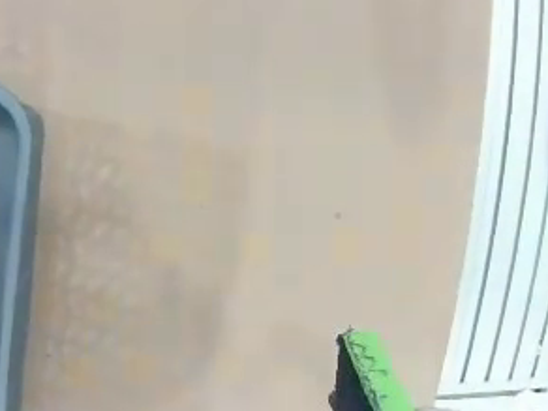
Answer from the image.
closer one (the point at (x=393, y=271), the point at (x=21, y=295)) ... The point at (x=21, y=295).
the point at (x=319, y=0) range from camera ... 407 mm.
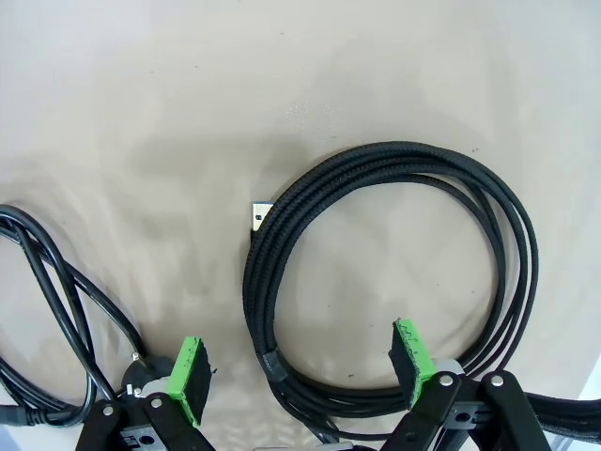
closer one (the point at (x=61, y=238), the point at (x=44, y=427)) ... The point at (x=61, y=238).
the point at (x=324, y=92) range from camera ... 139 mm.
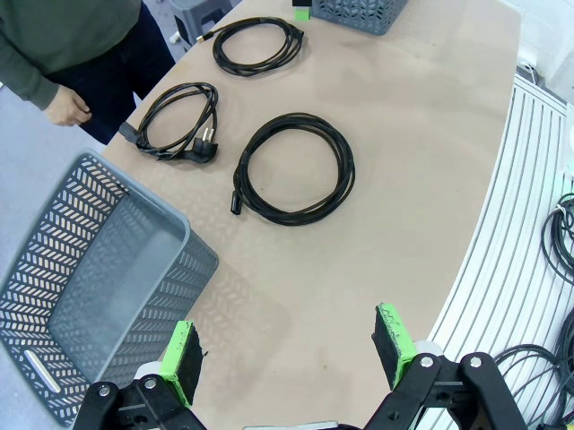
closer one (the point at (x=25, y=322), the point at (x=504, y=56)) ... The point at (x=25, y=322).
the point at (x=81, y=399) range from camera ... 328 mm.
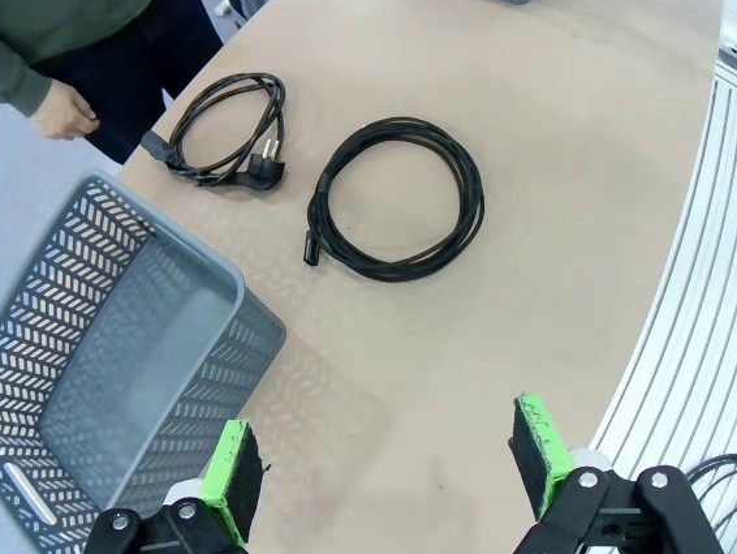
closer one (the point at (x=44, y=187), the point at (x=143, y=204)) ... The point at (x=143, y=204).
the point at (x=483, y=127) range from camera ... 467 mm.
